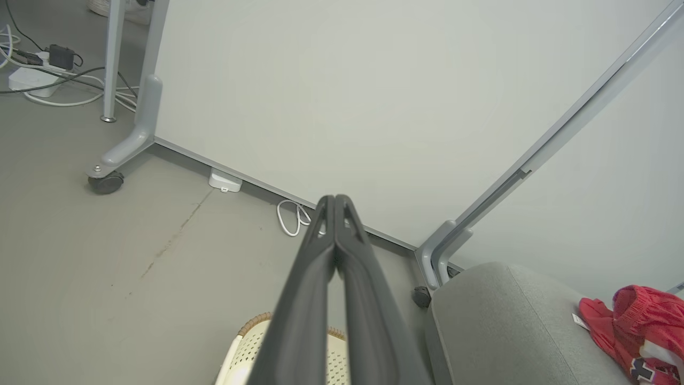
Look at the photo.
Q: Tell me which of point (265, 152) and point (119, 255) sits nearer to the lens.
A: point (119, 255)
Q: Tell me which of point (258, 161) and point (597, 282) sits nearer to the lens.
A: point (258, 161)
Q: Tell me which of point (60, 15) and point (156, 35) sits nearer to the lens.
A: point (156, 35)
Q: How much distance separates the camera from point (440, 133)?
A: about 70.7 centimeters
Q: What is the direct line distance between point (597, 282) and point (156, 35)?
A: about 174.6 centimeters
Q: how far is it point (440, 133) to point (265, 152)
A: about 48.9 centimeters
